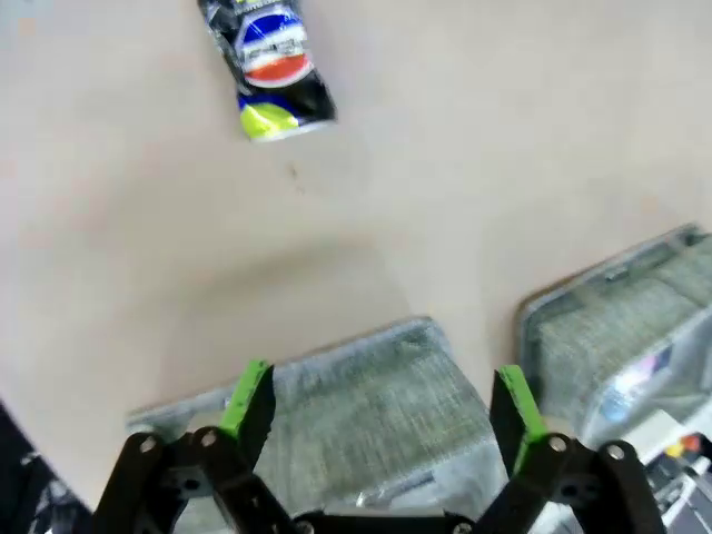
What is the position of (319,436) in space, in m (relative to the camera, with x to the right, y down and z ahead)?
(-0.023, 0.103, 0.239)

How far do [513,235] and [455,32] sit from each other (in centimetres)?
15.6

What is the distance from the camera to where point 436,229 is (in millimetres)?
281

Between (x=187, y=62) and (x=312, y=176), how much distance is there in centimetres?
10.8

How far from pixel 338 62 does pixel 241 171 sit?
9.1 cm

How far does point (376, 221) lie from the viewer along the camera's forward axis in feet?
0.885

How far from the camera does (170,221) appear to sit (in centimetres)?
24.0

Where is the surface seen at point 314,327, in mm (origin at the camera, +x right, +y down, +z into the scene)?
(-30, 40, 290)

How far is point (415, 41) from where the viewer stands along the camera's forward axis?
0.230m

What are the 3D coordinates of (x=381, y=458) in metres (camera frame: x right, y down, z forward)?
(0.014, 0.106, 0.214)

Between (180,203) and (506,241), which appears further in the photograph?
(506,241)

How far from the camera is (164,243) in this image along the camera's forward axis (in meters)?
0.244

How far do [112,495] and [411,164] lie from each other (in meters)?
0.244

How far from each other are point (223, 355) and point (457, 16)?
29.2 cm

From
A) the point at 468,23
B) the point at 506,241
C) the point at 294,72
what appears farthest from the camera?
the point at 506,241

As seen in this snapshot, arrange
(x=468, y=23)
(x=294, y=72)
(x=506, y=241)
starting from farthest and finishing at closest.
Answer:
(x=506, y=241) → (x=468, y=23) → (x=294, y=72)

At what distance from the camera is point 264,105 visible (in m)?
0.188

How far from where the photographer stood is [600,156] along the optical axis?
0.286m

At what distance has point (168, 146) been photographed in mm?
223

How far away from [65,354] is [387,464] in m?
0.254

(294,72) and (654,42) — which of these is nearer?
(294,72)

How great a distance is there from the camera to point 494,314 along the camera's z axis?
32.0cm
